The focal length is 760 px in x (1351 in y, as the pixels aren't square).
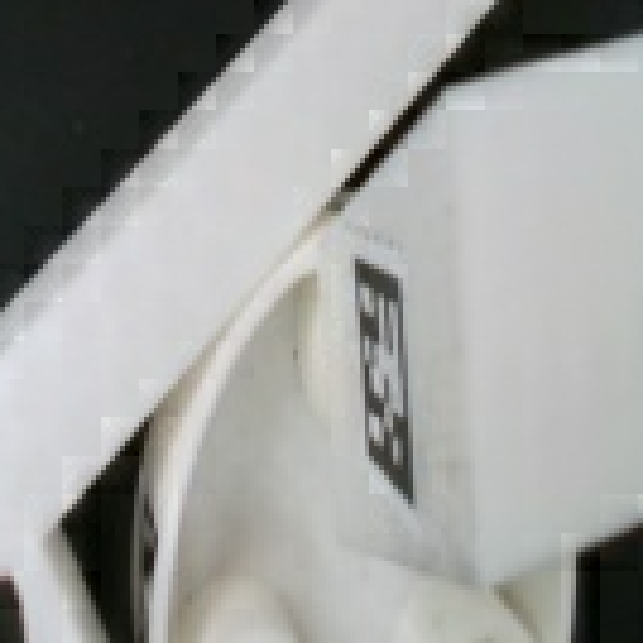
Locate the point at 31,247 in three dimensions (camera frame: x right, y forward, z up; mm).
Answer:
(-64, 165, 9)

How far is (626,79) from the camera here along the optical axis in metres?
0.097

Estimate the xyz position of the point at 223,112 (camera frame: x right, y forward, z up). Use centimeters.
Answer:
(-1.9, 14.8, 2.3)

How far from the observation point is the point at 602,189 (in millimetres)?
97

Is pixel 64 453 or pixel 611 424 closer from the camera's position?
pixel 611 424

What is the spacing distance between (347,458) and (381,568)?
0.164ft

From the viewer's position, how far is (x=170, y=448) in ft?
0.517

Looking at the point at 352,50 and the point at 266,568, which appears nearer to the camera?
the point at 352,50

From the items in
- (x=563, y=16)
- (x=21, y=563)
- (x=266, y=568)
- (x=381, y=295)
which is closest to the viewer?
(x=381, y=295)

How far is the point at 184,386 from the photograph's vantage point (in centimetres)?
15.9

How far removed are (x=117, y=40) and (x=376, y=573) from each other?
0.096 m

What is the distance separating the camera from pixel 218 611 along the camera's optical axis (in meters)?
0.168

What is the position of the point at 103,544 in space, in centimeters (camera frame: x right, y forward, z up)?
(-5.1, 17.7, -2.9)

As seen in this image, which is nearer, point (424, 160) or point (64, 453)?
point (424, 160)

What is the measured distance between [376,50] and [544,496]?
76mm

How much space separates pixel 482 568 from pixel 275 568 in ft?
0.306

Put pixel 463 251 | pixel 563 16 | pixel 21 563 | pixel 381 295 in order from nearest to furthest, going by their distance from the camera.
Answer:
pixel 463 251 → pixel 381 295 → pixel 21 563 → pixel 563 16

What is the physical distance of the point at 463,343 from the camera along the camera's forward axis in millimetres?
94

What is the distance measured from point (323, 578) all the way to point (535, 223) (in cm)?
10.5

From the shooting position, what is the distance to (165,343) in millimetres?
147

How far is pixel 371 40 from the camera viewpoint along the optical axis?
6.19 inches

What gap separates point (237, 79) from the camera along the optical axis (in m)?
0.161
